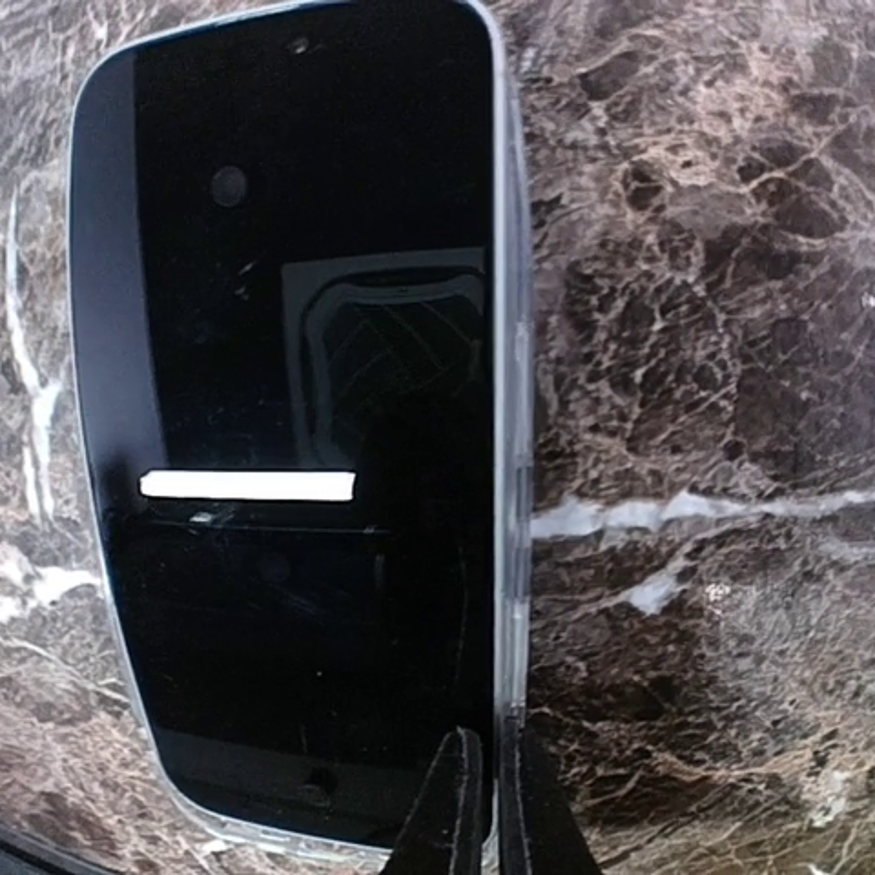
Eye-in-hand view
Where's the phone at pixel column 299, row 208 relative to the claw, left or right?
Left
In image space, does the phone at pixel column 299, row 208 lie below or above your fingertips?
Above
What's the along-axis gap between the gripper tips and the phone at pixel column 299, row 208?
Around 2.5 cm
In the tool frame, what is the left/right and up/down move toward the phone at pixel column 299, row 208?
Left: 2.7 cm, up: 8.1 cm
